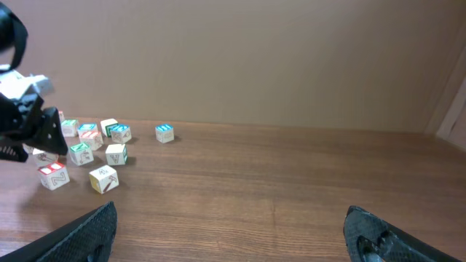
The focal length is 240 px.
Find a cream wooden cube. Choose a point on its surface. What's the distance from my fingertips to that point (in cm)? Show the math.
Where the fingertips would meet: pixel (230, 216), depth ≈ 9.5 cm
Cream wooden cube: pixel (164, 130), depth ≈ 52.4 cm
Forward = object depth − fingertip depth = 52.4 − 9.5 = 42.9 cm
Right of the fingertips ≈ -14.7 cm
Down from the fingertips ≈ -3.4 cm
Distance = √(forward² + right² + down²) = √(42.9² + (-14.7)² + (-3.4)²) = 45.5 cm
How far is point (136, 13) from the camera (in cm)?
53.4
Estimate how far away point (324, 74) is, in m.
0.58
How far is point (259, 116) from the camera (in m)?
0.64
